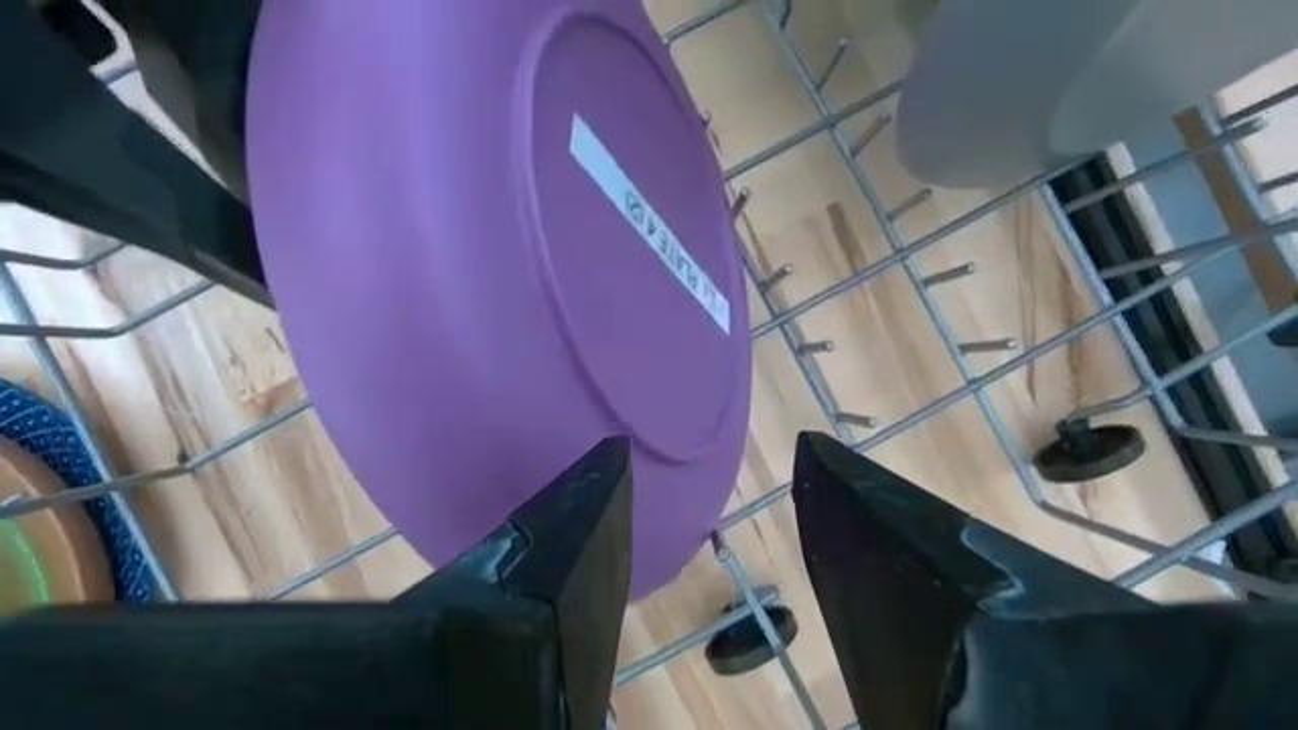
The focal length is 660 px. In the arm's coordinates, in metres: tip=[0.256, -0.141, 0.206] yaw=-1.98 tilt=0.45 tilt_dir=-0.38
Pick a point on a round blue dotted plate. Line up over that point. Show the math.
Round blue dotted plate: at (37, 426)
Spot straight below the gripper: (701, 451)
Offset right in the image: about -0.306 m
Offset up in the image: about 0.004 m
Image right, in the arm's axes = (cos(yaw), sin(yaw)) = (cos(-1.98), sin(-1.98)) = (-0.398, -0.917)
Image up, in the arm's axes = (-sin(yaw), cos(yaw)) = (0.917, -0.398)
Move = offset right * image right + offset up * image up = -0.306 * (-0.398, -0.917) + 0.004 * (0.917, -0.398) = (0.125, 0.279) m
Goal = tip + move = (0.256, -0.141) + (0.125, 0.279) = (0.381, 0.138) m
Length of the move = sqrt(0.125^2 + 0.279^2) = 0.306 m
Lined up already (within 0.02 m)? 0.306 >= 0.02, so no
